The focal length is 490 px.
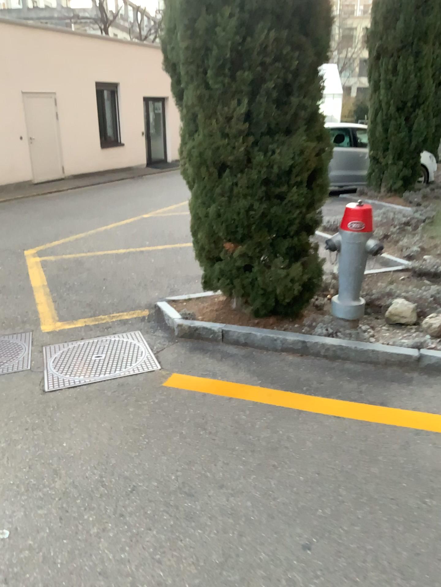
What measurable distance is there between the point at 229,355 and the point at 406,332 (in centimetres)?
119

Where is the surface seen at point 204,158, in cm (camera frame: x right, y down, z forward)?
(-10, -82, 310)

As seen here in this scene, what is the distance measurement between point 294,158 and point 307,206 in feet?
1.13

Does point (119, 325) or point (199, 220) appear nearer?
point (199, 220)

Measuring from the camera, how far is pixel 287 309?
3535 millimetres

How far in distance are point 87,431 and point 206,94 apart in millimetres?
2016

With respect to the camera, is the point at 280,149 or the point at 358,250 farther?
the point at 358,250

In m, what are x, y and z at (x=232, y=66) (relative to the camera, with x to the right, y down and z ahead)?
(0.07, -1.28, 2.84)

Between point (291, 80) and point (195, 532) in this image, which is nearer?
point (195, 532)

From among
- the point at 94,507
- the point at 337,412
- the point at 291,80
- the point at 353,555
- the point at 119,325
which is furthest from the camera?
the point at 119,325

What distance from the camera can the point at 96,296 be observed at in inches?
175

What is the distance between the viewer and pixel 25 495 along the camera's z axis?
2027 millimetres

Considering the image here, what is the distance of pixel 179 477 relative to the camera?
6.89ft

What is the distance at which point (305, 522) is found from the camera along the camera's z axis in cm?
183

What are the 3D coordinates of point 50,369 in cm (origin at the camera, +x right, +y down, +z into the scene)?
(-104, 51, 303)

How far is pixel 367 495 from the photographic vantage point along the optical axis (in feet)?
6.38

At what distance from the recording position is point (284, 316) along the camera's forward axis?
11.6ft

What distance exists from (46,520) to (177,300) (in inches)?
89.0

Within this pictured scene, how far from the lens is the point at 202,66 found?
9.43ft

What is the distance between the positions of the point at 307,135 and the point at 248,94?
47 cm

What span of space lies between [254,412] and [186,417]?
1.16 feet

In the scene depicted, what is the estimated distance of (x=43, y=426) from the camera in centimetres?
248

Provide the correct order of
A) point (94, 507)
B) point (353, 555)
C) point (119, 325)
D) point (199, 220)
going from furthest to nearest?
point (119, 325) → point (199, 220) → point (94, 507) → point (353, 555)
